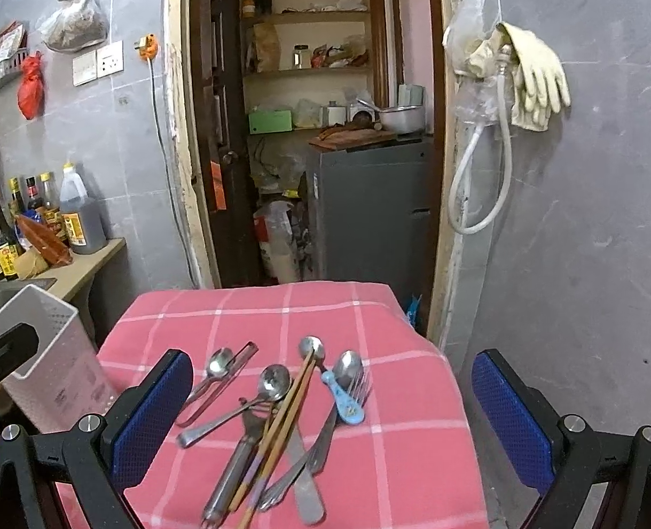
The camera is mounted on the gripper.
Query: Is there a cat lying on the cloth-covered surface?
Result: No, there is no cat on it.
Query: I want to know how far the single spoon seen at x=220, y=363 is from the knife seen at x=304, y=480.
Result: 194 millimeters.
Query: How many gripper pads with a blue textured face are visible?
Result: Two.
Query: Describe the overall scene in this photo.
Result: A pile of cutlery and wooden sticks rests on a surface covered with a pink checked cloth, with black and blue gripper jaws at either side. Behind it, an open doorway shows shelves and a grey appliance with a pot on top. Bottles stand on a counter to the left, and pale gloves and a white hose hang on the grey wall to the right.
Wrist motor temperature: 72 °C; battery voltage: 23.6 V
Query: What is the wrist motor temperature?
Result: 72 °C.
